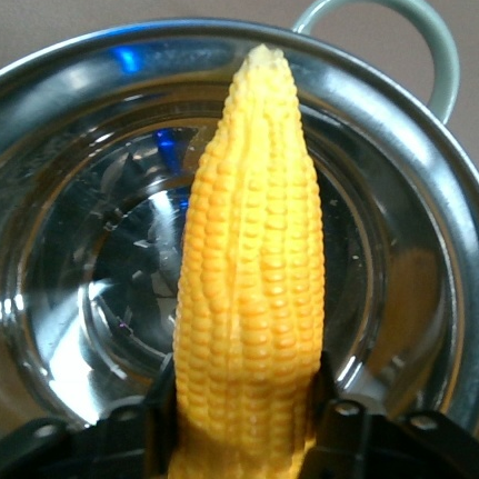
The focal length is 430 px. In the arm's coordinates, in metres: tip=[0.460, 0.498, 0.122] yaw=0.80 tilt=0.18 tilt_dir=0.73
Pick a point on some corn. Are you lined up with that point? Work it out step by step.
Corn: at (250, 285)
Spot straight below the gripper: (248, 370)
Gap right in the picture: about -0.003 m
Gap up in the picture: about 0.045 m
Picture right, in the arm's axes = (cos(yaw), sin(yaw)) = (cos(0.80), sin(0.80)) = (0.697, 0.717)
Picture up, in the arm's axes = (-sin(yaw), cos(yaw)) = (-0.717, 0.697)
Move = gap right * picture right + gap up * picture up = -0.003 * (0.697, 0.717) + 0.045 * (-0.717, 0.697) = (-0.034, 0.029) m
New position = tip + move = (0.460, 0.498) + (-0.034, 0.029) = (0.426, 0.527) m
Length of the move = sqrt((-0.034)^2 + 0.029^2) = 0.045 m
Lined up (within 0.02 m)? 0.045 >= 0.02, so no
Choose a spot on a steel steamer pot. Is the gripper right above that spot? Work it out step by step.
Steel steamer pot: at (56, 170)
Spot straight below the gripper: (248, 370)
Gap right in the picture: about -0.076 m
Gap up in the picture: about 0.077 m
Picture right, in the arm's axes = (cos(yaw), sin(yaw)) = (cos(0.80), sin(0.80)) = (0.697, 0.717)
Picture up, in the arm's axes = (-sin(yaw), cos(yaw)) = (-0.717, 0.697)
Move = gap right * picture right + gap up * picture up = -0.076 * (0.697, 0.717) + 0.077 * (-0.717, 0.697) = (-0.108, -0.001) m
New position = tip + move = (0.460, 0.498) + (-0.108, -0.001) = (0.352, 0.497) m
Length of the move = sqrt((-0.108)^2 + (-0.001)^2) = 0.108 m
Lined up (within 0.02 m)? 0.108 >= 0.02, so no
